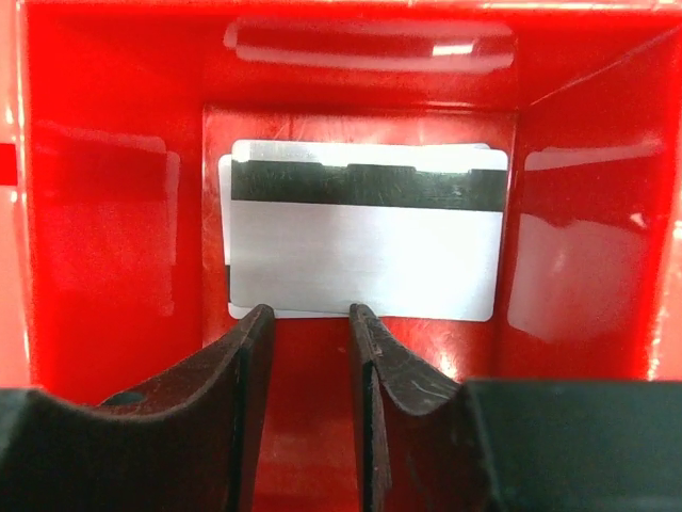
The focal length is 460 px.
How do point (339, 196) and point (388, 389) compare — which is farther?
point (339, 196)

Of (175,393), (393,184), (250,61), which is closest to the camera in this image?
(175,393)

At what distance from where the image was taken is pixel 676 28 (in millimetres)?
80

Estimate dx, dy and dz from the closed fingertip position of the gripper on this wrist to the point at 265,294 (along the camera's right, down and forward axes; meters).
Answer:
(-0.014, -0.006, 0.004)

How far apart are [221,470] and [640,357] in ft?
0.270

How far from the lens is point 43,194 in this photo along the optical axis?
88mm

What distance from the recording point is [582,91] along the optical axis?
0.108 m

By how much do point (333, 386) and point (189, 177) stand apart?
8.3 cm

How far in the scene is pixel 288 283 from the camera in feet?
0.498

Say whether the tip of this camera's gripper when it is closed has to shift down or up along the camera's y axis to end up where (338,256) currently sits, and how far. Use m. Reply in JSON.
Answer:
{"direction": "up", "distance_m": 0.019}

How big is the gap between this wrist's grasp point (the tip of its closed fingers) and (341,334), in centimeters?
1.4

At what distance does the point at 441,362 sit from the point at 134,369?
3.72 inches

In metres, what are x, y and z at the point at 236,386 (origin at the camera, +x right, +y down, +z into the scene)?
(-0.023, 0.029, 0.101)

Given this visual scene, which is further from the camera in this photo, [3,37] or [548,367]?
[548,367]

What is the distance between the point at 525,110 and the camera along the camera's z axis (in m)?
0.136

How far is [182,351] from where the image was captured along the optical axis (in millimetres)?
146

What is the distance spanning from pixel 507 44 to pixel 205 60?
6.6cm

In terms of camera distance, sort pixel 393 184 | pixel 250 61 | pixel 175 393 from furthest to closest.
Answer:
pixel 393 184, pixel 250 61, pixel 175 393

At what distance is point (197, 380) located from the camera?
0.272 feet

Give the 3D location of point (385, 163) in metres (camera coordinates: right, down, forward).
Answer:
(0.014, -0.029, 0.145)

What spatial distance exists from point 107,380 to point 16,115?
63 mm

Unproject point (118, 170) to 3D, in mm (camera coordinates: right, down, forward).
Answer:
(-53, -20, 109)

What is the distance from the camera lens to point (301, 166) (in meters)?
0.146

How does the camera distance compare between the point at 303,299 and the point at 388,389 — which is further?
the point at 303,299

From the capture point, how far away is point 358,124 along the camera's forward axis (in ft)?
0.471

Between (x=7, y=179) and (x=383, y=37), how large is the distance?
0.250ft

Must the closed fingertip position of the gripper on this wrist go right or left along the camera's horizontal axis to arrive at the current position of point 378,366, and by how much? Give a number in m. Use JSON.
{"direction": "right", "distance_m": 0.018}
